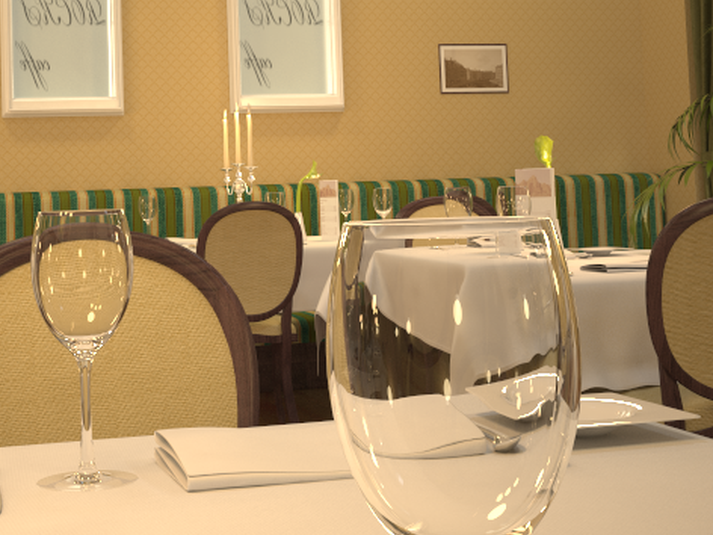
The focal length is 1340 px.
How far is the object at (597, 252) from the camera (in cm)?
420.1
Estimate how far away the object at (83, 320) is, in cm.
114.4
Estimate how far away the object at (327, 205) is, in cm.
614.3
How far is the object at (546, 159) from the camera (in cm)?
390.4
